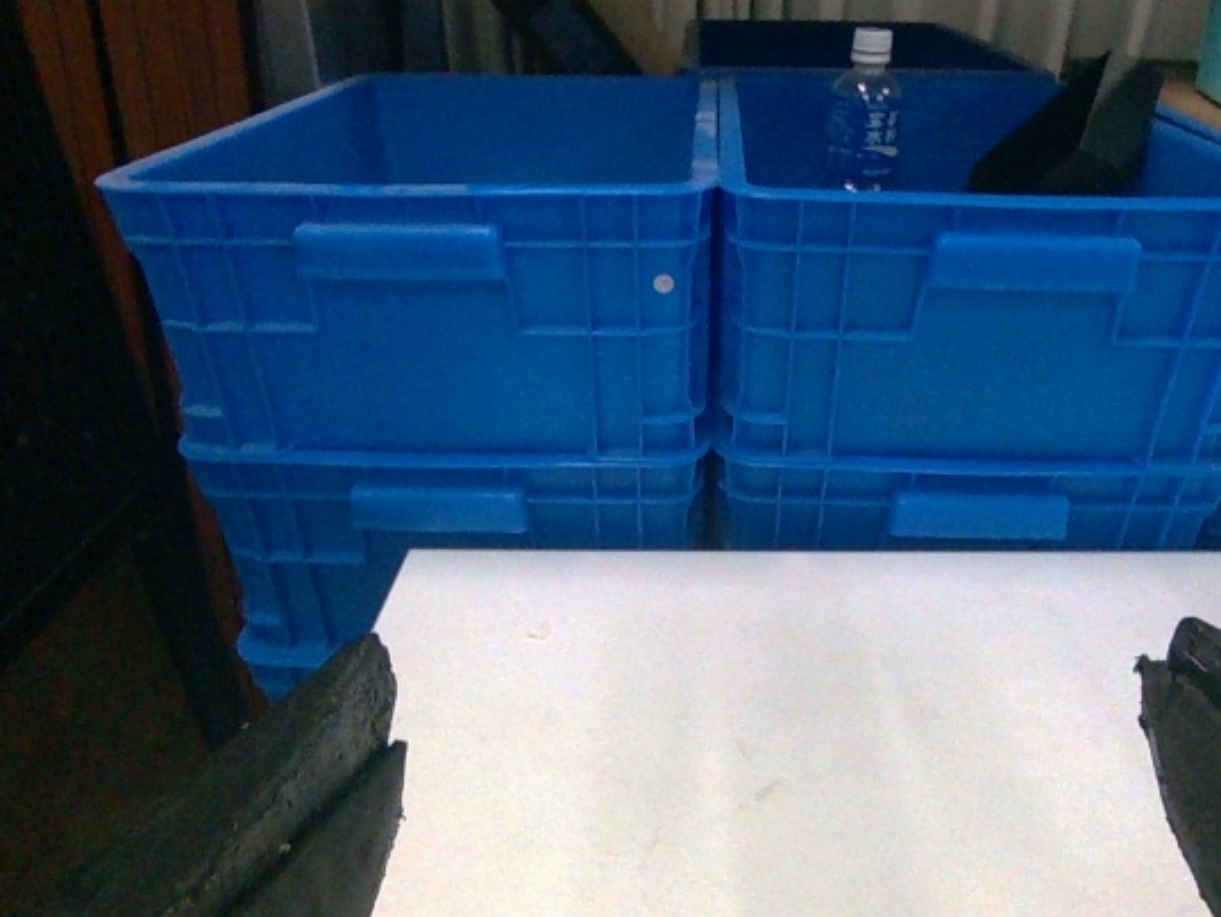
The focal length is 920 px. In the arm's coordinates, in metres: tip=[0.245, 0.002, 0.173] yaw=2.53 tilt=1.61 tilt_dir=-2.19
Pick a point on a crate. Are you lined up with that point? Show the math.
Crate: at (393, 264)
Where the gripper would land if it went straight down: below the image
Error right in the image ≈ -0.159 m
Error up in the image ≈ 0.372 m
Image right, in the arm's axes = (cos(yaw), sin(yaw)) = (cos(2.53), sin(2.53)) = (-0.819, 0.574)
Image up, in the arm's axes = (-sin(yaw), cos(yaw)) = (-0.574, -0.819)
Move = error right · image right + error up · image up = -0.159 · (-0.819, 0.574) + 0.372 · (-0.574, -0.819) = (-0.083, -0.396) m
Target = tip + move = (0.245, 0.002) + (-0.083, -0.396) = (0.162, -0.394) m
Length of the move = √((-0.083)² + (-0.396)²) = 0.405 m
Lined up (within 0.02 m)? 0.405 ≥ 0.02, so no
